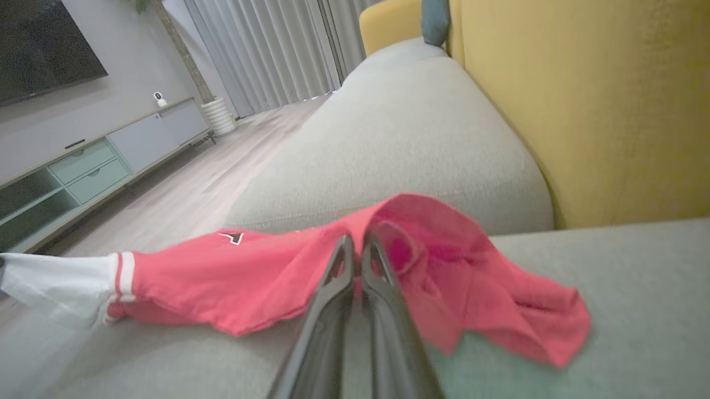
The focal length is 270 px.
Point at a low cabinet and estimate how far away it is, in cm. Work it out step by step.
Location: (82, 166)
Endpoints: (80, 142), (108, 197)
Apparent size = √((108 − 80)² + (197 − 142)²) = 62 px
Real size ≈ 38.9 cm
Depth = focal length × real size ÷ apparent size = 270 × 38.9 ÷ 62 = 169.4 cm
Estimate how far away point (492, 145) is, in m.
0.416
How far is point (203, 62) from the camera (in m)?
3.241
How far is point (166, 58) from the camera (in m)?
2.745
